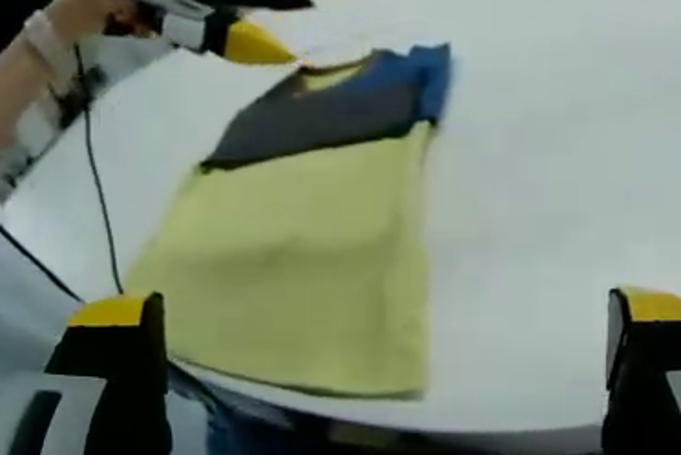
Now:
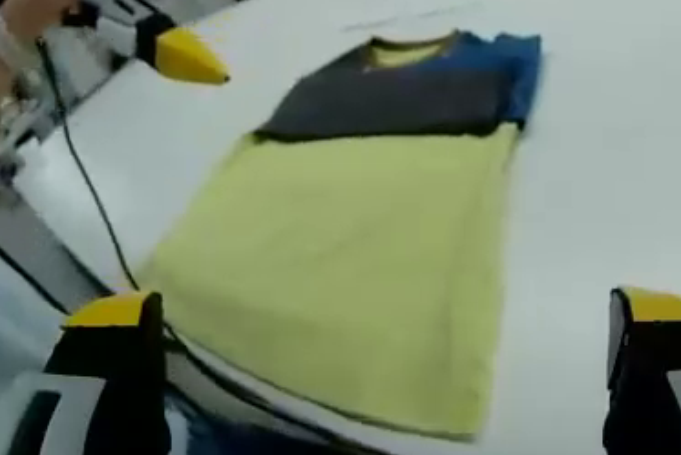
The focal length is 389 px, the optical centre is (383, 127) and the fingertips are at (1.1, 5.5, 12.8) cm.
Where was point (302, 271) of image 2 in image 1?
[252, 274]
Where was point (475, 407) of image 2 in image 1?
[413, 366]
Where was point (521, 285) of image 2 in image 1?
[443, 258]
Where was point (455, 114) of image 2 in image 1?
[373, 122]
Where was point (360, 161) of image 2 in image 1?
[295, 175]
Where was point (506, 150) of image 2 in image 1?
[421, 147]
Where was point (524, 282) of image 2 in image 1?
[446, 255]
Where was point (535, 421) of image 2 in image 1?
[471, 372]
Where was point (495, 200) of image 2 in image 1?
[414, 190]
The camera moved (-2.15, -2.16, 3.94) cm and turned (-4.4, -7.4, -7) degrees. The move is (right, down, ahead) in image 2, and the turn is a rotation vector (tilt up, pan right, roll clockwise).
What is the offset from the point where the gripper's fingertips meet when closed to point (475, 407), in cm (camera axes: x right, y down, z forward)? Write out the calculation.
In image 1: (413, 366)
Lens distortion: too large to triangulate
Depth by eye ≈ 16.3 cm
Right of the camera ≈ 4.9 cm
Down from the camera ≈ 14.9 cm
From the fingertips = (right, down, depth) - fingertips = (4.9, 14.9, 16.3) - (1.1, 5.5, 12.8) = (3.8, 9.4, 3.5) cm
If I closed now, would that point be between the fingertips? no
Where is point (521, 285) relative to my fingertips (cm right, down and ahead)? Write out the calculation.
In image 1: (443, 258)
Lens distortion: too large to triangulate
Depth by eye ≈ 21.5 cm
Right of the camera ≈ 8.5 cm
Down from the camera ≈ 9.8 cm
From the fingertips = (right, down, depth) - fingertips = (8.5, 9.8, 21.5) - (1.1, 5.5, 12.8) = (7.4, 4.3, 8.7) cm
If I closed now, would that point be between the fingertips? no
